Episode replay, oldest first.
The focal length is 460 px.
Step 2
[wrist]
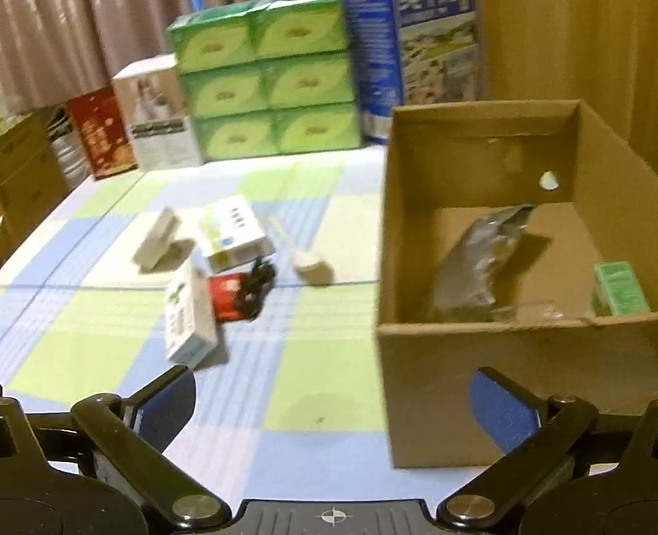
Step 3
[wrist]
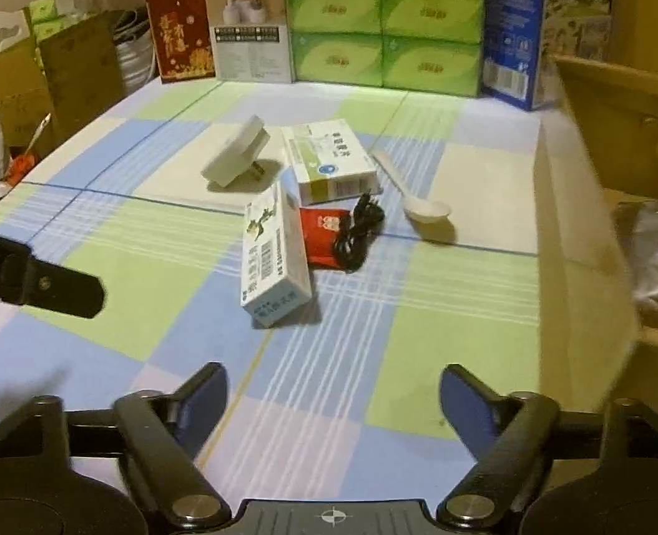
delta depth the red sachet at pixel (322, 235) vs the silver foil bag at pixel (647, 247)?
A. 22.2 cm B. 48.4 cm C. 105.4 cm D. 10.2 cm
D
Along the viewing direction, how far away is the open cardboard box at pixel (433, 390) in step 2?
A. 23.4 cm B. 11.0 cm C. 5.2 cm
A
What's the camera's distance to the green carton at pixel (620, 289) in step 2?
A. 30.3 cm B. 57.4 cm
A
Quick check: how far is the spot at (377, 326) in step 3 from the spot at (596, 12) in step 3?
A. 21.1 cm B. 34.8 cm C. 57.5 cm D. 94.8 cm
C
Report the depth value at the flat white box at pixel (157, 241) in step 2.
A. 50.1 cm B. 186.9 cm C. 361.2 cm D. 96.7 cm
A
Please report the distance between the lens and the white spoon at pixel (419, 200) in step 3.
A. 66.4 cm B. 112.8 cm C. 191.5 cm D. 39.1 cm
D
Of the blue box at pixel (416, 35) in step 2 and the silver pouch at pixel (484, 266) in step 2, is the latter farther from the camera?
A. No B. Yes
A
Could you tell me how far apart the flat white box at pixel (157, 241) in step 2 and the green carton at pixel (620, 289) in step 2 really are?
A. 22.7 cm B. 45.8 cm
B
